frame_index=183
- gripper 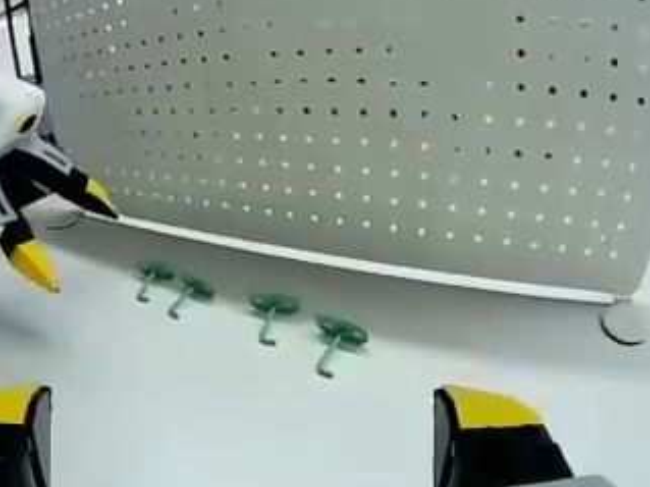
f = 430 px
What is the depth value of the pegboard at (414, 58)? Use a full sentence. The pegboard at (414, 58) appears at a camera distance of 30.7 cm.
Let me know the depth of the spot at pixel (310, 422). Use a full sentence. The spot at pixel (310, 422) appears at a camera distance of 26.4 cm.
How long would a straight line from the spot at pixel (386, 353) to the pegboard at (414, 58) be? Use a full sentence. Measured in 3D, the distance from the spot at pixel (386, 353) to the pegboard at (414, 58) is 22.4 cm.
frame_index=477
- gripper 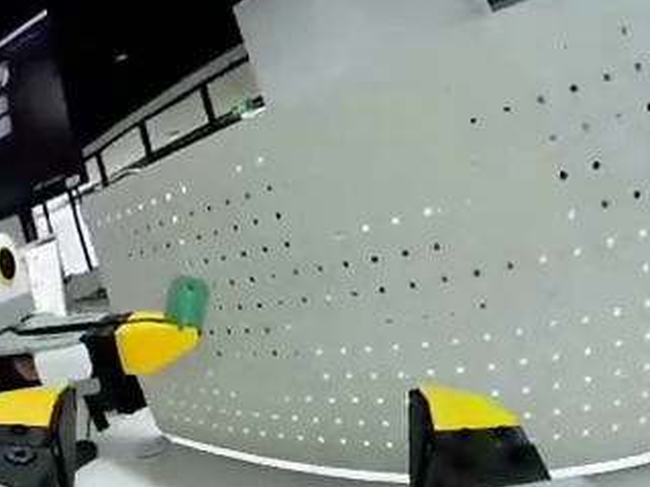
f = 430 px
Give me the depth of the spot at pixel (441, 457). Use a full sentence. The spot at pixel (441, 457) sits 7.7 cm from the camera.
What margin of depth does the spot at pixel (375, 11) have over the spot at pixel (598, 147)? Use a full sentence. The additional distance from the camera to the spot at pixel (375, 11), beyond the spot at pixel (598, 147), is 236.3 cm.
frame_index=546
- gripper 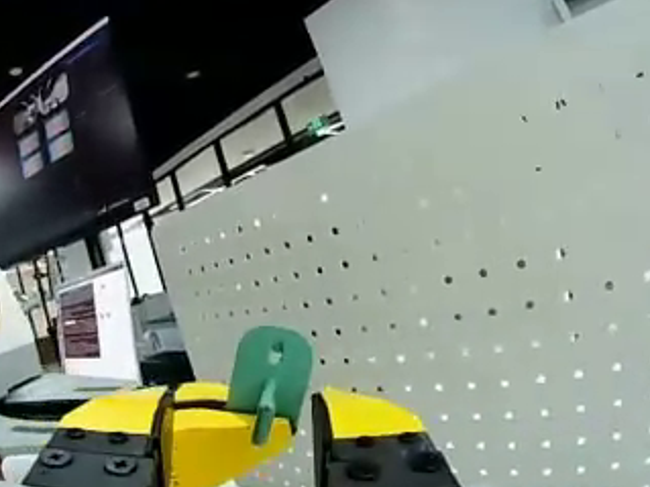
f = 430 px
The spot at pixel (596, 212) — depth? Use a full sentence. The camera sees the spot at pixel (596, 212) at a depth of 20.7 cm.
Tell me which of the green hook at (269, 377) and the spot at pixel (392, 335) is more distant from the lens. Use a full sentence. Comparing how far the green hook at (269, 377) and the spot at pixel (392, 335) are from the camera, the farther is the spot at pixel (392, 335).
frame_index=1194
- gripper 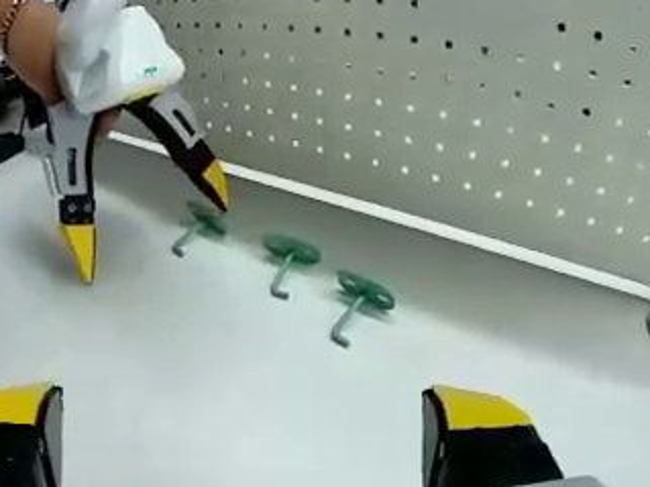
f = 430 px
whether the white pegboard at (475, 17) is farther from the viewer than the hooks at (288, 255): No
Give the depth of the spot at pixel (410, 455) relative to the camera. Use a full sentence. The camera sees the spot at pixel (410, 455) at a depth of 20.1 cm.
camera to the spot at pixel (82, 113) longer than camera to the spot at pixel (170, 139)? No
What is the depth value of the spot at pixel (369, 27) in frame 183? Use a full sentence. Measured from the camera, the spot at pixel (369, 27) in frame 183 is 30.7 cm away.
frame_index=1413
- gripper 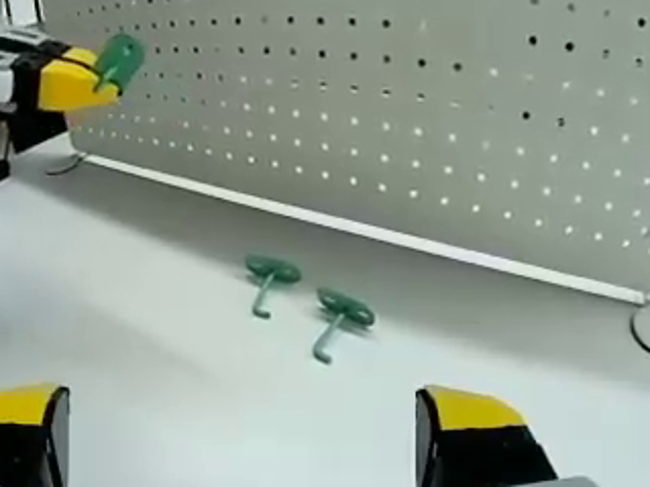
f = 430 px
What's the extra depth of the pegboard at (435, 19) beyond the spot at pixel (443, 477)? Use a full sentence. The extra depth of the pegboard at (435, 19) over the spot at pixel (443, 477) is 18.3 cm.
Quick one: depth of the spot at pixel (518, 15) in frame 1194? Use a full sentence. The distance between the lens and the spot at pixel (518, 15) in frame 1194 is 23.2 cm.
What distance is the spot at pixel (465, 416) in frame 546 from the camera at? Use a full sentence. Relative to the camera, the spot at pixel (465, 416) in frame 546 sits at a depth of 28.4 cm.
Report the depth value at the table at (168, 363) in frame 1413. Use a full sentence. The table at (168, 363) in frame 1413 appears at a camera distance of 25.6 cm.
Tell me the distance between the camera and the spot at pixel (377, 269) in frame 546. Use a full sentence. The range from the camera to the spot at pixel (377, 269) in frame 546 is 30.7 cm.
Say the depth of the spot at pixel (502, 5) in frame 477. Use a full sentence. The camera is separated from the spot at pixel (502, 5) in frame 477 by 212.3 cm.
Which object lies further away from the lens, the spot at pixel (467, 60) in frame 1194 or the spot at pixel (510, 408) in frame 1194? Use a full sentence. Measured from the camera, the farther of the spot at pixel (467, 60) in frame 1194 and the spot at pixel (510, 408) in frame 1194 is the spot at pixel (467, 60) in frame 1194.
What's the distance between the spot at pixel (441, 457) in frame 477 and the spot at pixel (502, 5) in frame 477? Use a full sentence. Taking depth into account, the spot at pixel (441, 457) in frame 477 and the spot at pixel (502, 5) in frame 477 are 269.9 cm apart.
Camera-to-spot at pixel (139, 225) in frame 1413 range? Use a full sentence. The photo places the spot at pixel (139, 225) in frame 1413 at a depth of 39.2 cm.
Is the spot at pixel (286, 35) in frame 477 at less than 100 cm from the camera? No
